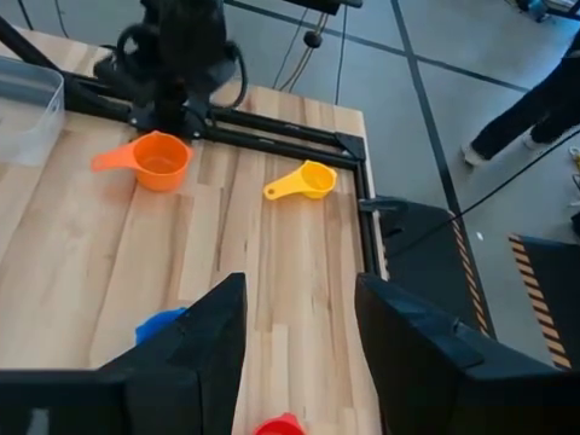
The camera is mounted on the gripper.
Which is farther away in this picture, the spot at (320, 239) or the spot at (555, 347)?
spot at (555, 347)

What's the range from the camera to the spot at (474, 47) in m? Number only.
3.57

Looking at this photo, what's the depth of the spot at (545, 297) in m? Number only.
2.08

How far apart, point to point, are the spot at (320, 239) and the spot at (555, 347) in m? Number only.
1.82

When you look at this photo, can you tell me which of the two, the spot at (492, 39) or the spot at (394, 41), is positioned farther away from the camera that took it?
spot at (492, 39)

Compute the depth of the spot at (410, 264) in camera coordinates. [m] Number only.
1.90

